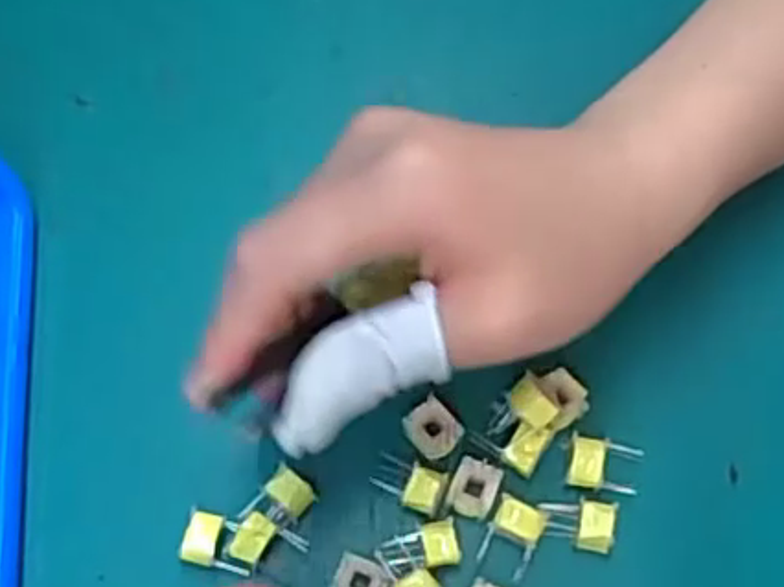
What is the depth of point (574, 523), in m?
0.327
